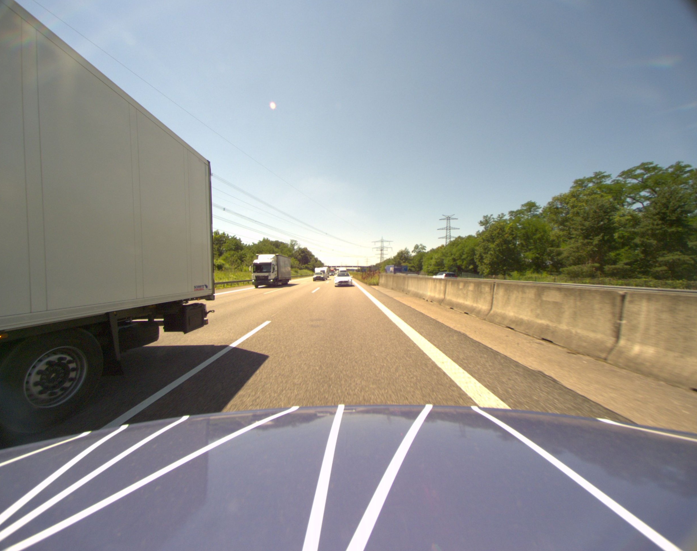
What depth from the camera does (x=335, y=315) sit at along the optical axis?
9838 mm

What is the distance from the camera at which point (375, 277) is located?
30.3 m

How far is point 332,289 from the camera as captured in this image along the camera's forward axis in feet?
79.5

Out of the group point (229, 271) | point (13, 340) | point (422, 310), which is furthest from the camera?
point (229, 271)

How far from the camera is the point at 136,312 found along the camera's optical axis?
11.6 ft

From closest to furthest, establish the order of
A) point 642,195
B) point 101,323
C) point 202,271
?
point 101,323 → point 202,271 → point 642,195

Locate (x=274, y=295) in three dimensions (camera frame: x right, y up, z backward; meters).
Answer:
(-5.65, -1.47, -19.32)

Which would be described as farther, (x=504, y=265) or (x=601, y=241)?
(x=504, y=265)

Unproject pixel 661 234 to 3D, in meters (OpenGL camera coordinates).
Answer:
(47.63, 6.29, -40.93)

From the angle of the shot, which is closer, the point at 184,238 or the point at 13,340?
the point at 13,340

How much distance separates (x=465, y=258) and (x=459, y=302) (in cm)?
6983

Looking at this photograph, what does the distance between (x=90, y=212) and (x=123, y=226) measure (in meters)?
0.44

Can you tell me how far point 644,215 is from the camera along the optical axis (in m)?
51.5

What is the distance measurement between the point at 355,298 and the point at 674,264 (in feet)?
182

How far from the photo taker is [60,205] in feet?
8.58

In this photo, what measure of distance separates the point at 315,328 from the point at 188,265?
3833 mm

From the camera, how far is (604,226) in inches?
1722

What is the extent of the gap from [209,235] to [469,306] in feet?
26.9

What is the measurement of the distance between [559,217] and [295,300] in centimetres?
7404

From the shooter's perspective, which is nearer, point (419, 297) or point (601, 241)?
point (419, 297)

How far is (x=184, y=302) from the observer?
4661mm

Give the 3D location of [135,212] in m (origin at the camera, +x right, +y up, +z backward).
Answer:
(-3.03, 0.89, -3.59)

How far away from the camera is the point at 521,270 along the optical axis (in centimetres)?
5612
